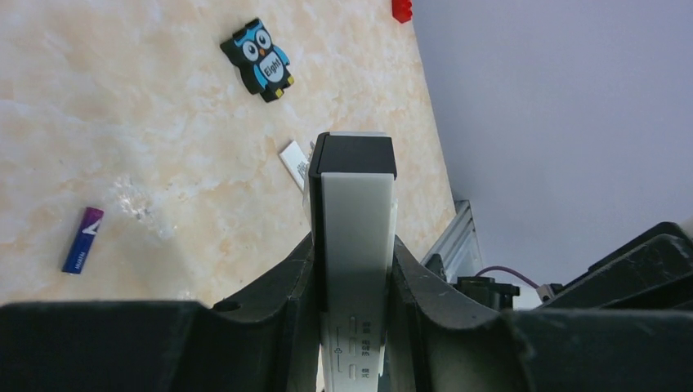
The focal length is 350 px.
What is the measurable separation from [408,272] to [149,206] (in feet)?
0.789

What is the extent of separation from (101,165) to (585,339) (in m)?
0.291

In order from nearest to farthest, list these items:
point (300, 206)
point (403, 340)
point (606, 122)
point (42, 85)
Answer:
1. point (403, 340)
2. point (42, 85)
3. point (300, 206)
4. point (606, 122)

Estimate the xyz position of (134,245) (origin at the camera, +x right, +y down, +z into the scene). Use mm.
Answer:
(-160, 36, 257)

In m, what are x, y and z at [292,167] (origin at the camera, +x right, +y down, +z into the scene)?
(-0.065, -0.031, 0.385)

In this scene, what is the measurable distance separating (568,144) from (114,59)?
2.273 feet

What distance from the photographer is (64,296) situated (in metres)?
0.223

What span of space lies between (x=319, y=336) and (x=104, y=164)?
0.724ft

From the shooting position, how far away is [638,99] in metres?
0.563

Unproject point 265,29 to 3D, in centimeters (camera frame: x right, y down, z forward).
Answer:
(-8.6, -16.5, 34.8)

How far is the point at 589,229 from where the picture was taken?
686 mm

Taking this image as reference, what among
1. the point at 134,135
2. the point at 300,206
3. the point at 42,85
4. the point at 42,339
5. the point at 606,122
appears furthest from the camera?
the point at 606,122

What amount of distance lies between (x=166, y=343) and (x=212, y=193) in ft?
0.980

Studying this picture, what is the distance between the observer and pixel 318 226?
0.095m

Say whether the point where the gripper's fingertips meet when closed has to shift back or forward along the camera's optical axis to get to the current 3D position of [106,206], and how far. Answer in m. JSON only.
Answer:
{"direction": "forward", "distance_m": 0.095}

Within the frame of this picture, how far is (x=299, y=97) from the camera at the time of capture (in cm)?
40.5

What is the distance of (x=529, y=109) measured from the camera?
65.6cm

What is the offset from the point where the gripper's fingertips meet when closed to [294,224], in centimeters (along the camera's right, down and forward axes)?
(-6.3, 1.2, 23.6)

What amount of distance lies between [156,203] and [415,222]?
16.86 inches

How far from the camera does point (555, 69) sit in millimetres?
608

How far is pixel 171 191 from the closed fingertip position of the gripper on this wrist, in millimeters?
197

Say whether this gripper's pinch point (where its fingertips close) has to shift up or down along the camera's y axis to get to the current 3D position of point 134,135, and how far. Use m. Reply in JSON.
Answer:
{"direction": "up", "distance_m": 0.064}

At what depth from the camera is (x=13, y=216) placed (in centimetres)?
20.7

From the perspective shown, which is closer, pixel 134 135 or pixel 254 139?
pixel 134 135

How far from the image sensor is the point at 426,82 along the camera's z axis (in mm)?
738

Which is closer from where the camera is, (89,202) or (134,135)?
(89,202)

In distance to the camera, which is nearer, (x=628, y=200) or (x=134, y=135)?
(x=134, y=135)
